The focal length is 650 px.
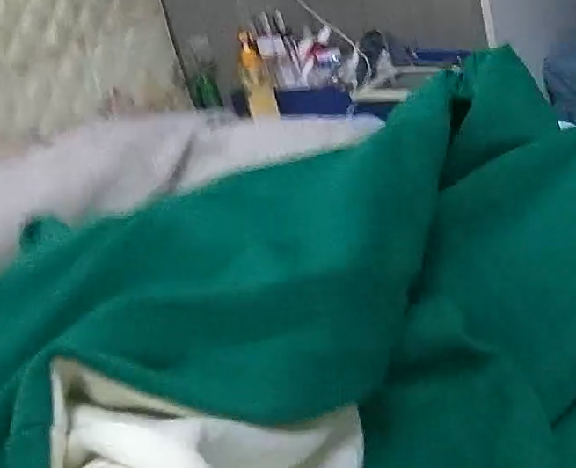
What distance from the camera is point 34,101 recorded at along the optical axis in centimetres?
96.6

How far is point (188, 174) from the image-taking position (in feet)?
2.216

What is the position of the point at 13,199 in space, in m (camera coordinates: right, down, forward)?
(-0.278, -0.042, 0.620)

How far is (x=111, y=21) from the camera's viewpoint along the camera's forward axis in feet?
3.440

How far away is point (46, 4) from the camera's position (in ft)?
3.122

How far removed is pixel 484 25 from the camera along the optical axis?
1.193m

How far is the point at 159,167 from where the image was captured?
678mm

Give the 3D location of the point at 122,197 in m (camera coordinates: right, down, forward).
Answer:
(-0.167, -0.040, 0.645)

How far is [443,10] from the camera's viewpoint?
123.1 centimetres

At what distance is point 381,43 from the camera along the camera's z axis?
1256 millimetres

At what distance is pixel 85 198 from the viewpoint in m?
0.627
